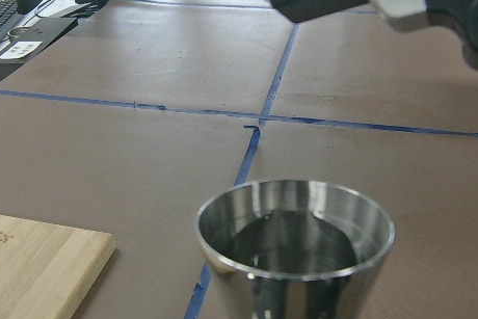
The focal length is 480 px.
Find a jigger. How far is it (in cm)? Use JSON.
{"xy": [295, 249], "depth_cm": 14.0}
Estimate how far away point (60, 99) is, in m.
0.663
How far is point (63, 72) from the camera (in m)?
0.734
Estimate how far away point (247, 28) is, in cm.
86.5
